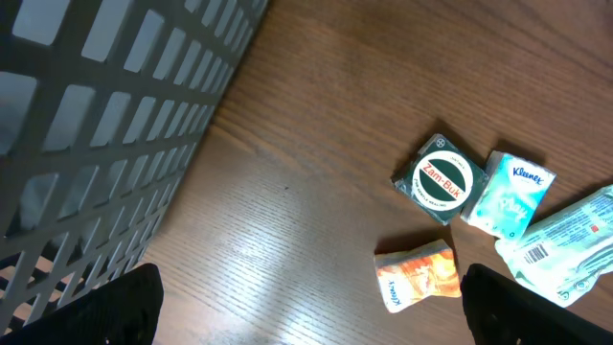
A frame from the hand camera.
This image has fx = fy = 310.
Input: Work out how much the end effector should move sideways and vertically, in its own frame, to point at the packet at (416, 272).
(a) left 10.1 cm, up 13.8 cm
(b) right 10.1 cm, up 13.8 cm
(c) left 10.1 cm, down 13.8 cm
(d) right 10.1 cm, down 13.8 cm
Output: d
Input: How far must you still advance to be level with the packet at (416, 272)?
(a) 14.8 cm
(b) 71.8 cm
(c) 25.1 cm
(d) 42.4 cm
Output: a
